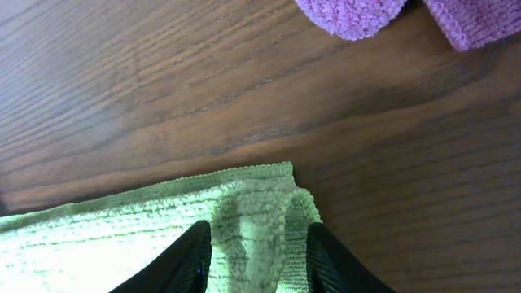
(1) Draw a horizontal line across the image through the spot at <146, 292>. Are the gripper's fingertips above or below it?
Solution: above
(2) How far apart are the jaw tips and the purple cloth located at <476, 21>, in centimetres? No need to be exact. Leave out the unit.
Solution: 11
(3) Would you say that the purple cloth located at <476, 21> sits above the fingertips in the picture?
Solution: yes
